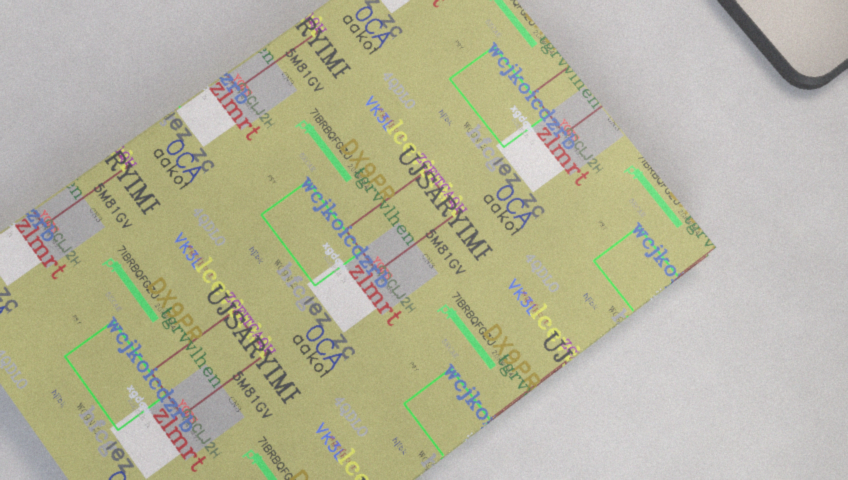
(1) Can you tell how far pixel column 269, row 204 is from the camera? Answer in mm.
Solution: about 478 millimetres
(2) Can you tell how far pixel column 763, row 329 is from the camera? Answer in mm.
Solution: about 486 millimetres
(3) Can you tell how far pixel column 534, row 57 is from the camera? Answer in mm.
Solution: about 489 millimetres
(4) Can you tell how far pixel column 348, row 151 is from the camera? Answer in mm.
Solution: about 482 millimetres
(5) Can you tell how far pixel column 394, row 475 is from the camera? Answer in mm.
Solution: about 462 millimetres
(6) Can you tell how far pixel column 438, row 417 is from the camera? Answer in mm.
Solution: about 466 millimetres
